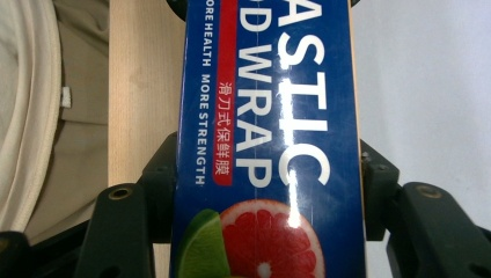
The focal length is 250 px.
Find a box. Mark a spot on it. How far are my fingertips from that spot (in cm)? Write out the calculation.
Where the fingertips would meet: at (265, 153), depth: about 11.2 cm
Box: at (269, 144), depth: about 7.5 cm
Ahead = object depth - fingertip depth = 7.5 - 11.2 = -3.7 cm
Right of the fingertips: about -0.2 cm
Down from the fingertips: about -0.5 cm
Total distance = sqrt(ahead^2 + right^2 + down^2) = sqrt((-3.7)^2 + (-0.2)^2 + (-0.5)^2) = 3.7 cm
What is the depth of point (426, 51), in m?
0.187
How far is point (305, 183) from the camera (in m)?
0.073
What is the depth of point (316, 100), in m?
0.077
